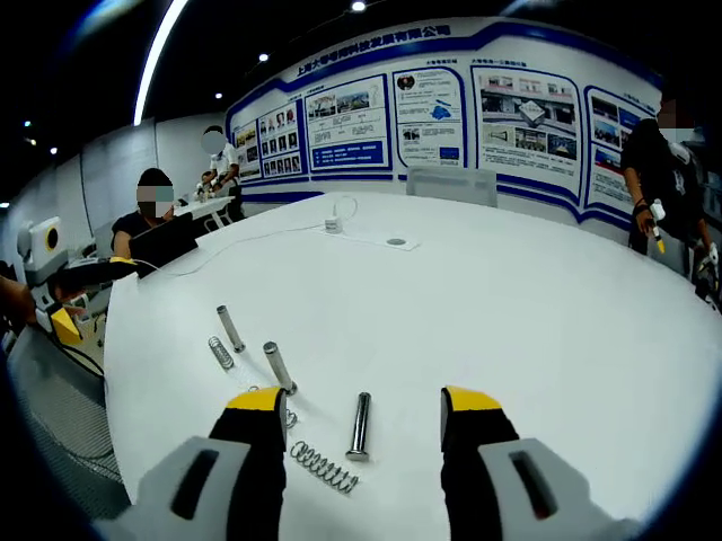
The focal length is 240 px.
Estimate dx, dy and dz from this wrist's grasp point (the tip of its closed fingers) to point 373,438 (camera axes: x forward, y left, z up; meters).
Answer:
(0.025, -0.002, -0.060)

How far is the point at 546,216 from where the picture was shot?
1.533 meters

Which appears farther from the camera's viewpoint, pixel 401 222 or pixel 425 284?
pixel 401 222

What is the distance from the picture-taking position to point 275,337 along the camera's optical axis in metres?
0.258

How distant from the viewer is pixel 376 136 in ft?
6.889

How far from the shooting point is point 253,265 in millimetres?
445

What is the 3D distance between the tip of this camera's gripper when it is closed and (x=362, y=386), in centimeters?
8.0

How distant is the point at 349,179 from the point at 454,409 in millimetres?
2744

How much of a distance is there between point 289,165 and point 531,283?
11.026 ft

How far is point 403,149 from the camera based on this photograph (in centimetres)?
201.9

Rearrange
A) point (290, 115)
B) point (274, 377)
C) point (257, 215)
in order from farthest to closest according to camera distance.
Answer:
point (290, 115) → point (257, 215) → point (274, 377)

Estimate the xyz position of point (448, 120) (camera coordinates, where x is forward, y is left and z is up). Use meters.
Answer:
(1.640, -0.725, 1.391)

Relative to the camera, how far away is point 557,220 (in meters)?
1.476

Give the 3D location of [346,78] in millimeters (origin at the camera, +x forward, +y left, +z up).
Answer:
(1891, 202, 2192)

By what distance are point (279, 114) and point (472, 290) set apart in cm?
356.4

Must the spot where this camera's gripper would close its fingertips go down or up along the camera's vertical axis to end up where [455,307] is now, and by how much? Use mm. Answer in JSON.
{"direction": "up", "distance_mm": 25}

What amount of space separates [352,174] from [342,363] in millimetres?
2589

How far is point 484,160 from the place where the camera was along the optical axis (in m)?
1.653

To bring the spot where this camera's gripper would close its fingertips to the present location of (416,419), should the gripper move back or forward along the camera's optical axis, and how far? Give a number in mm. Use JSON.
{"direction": "forward", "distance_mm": 38}

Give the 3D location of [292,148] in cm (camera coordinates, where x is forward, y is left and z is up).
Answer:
(276.3, 98.6, 177.9)

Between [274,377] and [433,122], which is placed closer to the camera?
[274,377]

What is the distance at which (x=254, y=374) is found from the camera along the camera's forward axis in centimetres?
20.8

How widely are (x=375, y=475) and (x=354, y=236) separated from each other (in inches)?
19.51

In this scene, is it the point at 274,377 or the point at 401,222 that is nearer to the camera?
the point at 274,377

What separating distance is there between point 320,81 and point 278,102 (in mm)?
867

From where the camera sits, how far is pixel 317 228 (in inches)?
24.86

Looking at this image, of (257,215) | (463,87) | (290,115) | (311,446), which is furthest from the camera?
(290,115)
